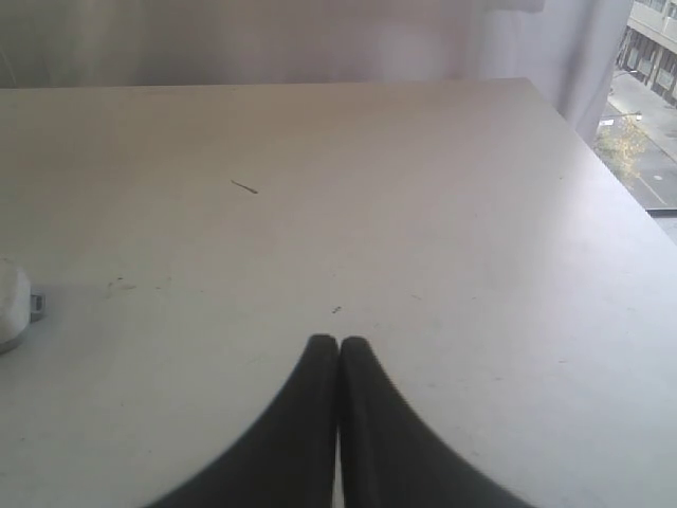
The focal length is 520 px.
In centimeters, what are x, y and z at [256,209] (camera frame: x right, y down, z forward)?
(-6.7, -1.8, 43.0)

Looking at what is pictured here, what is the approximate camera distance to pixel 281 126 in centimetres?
55.6

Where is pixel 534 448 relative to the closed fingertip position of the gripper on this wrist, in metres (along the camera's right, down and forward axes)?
(0.096, 0.073, 0.134)

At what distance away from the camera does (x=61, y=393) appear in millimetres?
290

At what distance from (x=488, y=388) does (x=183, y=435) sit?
0.529 feet

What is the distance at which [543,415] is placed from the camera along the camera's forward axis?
0.27m

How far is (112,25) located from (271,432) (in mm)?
669

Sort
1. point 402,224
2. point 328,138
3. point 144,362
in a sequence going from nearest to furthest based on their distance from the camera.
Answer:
point 144,362 → point 402,224 → point 328,138

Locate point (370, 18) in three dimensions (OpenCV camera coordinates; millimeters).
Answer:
(40, -257, 632)

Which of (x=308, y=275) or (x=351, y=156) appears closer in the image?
(x=308, y=275)

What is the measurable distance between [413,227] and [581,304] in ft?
0.42

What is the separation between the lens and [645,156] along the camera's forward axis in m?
2.12

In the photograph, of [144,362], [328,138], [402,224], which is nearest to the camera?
[144,362]

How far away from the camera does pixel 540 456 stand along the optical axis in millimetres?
251

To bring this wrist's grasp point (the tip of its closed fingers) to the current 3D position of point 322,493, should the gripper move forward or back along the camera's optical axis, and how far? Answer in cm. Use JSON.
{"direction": "back", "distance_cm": 6.0}

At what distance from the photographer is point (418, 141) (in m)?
0.52

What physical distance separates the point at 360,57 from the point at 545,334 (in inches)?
17.97

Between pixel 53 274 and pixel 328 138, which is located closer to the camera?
pixel 53 274

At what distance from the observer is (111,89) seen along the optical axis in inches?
25.76

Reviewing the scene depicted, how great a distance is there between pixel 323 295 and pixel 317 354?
238 mm

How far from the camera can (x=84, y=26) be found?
63.0 centimetres

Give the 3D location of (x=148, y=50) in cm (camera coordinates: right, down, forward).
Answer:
(-23.2, -22.3, 64.7)

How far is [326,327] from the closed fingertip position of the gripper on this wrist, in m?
0.20

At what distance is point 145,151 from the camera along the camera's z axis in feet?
1.70

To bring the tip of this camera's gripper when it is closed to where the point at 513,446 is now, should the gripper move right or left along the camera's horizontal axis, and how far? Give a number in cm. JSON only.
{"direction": "right", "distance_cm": 8.6}

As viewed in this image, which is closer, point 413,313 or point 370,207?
point 413,313

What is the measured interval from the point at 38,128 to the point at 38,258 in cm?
24.5
